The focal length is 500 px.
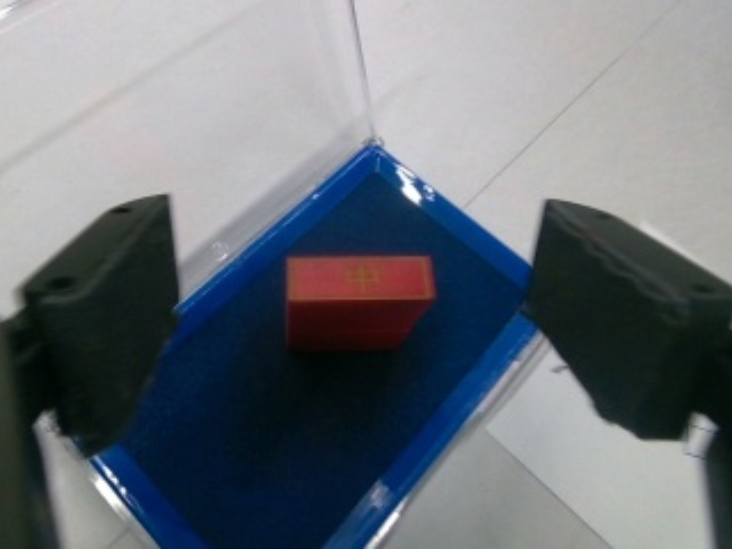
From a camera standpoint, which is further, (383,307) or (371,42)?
(371,42)

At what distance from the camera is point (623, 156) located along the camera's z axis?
212 millimetres

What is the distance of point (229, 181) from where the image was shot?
0.180 metres

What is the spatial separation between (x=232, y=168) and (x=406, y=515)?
13.2cm

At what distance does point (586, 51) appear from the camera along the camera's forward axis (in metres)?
0.238

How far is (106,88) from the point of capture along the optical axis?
0.624 feet

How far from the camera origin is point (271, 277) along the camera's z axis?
15.1 cm

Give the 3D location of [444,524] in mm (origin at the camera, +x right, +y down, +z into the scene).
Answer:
(22, 71, 143)

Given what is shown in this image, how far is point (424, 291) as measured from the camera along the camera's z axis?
112 mm

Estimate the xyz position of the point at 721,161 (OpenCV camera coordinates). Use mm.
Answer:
(146, -47, 218)

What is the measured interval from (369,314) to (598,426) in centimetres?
9.1

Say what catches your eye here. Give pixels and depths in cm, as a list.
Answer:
- small red block (360, 300): 11.0 cm
- open blue box (213, 456): 12.8 cm

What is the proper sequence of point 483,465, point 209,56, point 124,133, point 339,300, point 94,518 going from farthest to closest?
point 209,56 > point 124,133 > point 483,465 > point 94,518 > point 339,300

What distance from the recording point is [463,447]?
15.2cm

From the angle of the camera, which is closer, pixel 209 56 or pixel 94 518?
pixel 94 518

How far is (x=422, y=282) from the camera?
4.38 inches

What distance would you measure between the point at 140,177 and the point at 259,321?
0.256 feet

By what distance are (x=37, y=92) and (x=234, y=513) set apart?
0.177 meters
